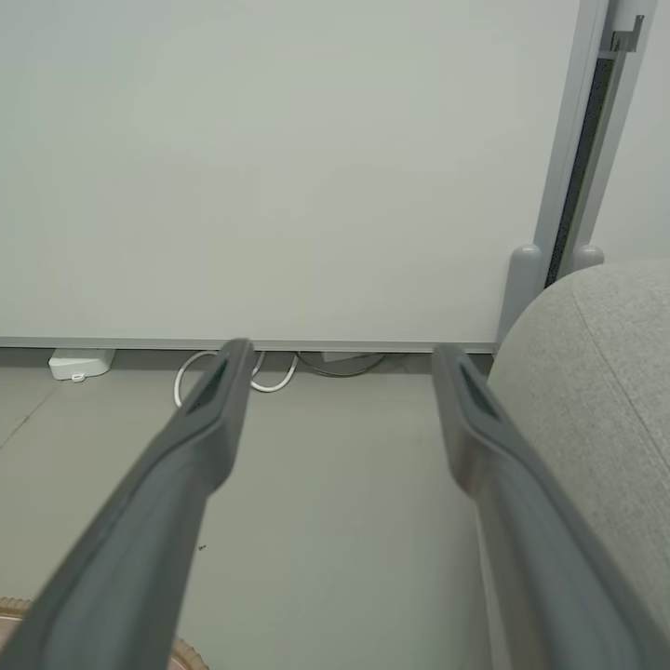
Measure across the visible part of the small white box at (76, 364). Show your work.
True size: about 9.9 cm
Edges: (48, 364), (110, 365)
Size in pixels = sqrt((110 - 48)^2 + (365 - 364)^2) = 62 px
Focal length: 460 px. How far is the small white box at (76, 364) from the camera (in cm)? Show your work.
Distance = focal length * true size / size in pixels = 460 * 9.9 / 62 = 73.5 cm
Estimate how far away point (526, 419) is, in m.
0.298
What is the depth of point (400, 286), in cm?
64.9
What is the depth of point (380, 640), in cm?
43.7
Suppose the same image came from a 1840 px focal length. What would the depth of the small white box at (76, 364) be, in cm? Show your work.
Distance = focal length * true size / size in pixels = 1840 * 9.9 / 62 = 293.8 cm
